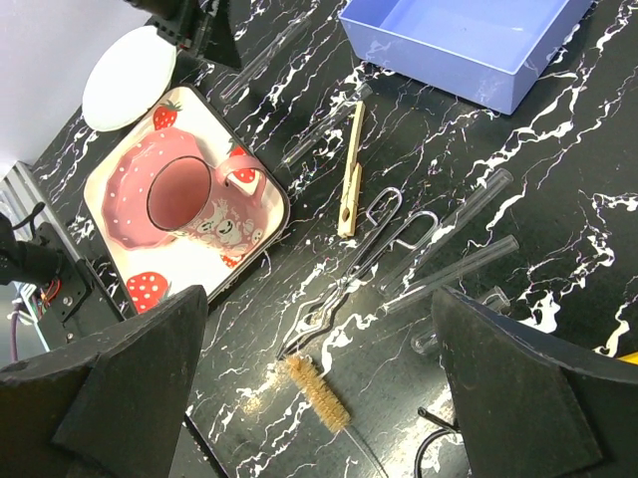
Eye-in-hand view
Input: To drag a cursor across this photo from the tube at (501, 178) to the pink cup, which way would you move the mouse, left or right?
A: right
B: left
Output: B
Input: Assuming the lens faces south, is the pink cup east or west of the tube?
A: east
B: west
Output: A
